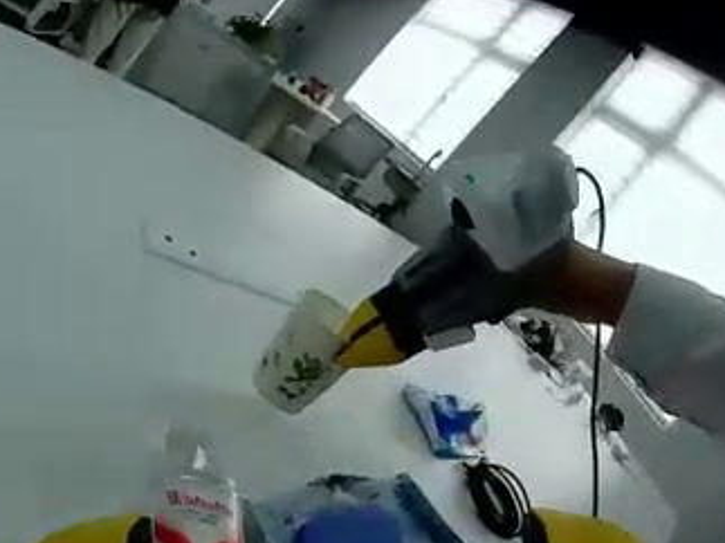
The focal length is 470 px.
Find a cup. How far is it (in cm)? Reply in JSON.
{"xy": [295, 371], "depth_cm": 34.8}
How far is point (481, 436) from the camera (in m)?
0.648
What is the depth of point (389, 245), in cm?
121.4
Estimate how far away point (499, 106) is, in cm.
313.1
